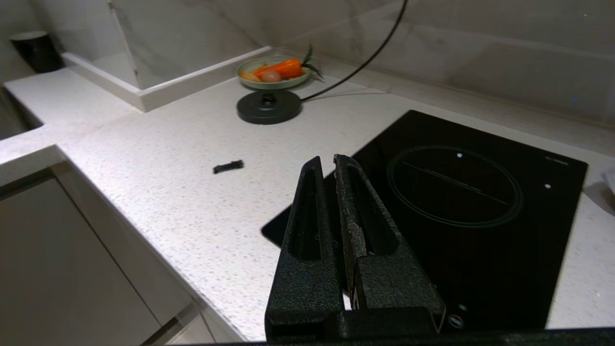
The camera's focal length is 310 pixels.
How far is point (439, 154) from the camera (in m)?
0.522
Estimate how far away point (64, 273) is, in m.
0.724
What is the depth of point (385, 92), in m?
0.720
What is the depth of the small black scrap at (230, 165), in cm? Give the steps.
Actual size ≈ 5.0 cm
Edge pixels: (213, 170), (243, 163)
Apparent size = √((243 − 213)² + (170 − 163)²) = 31 px
Depth = focal length × actual size / apparent size = 310 × 5.0 / 31 = 50.0 cm
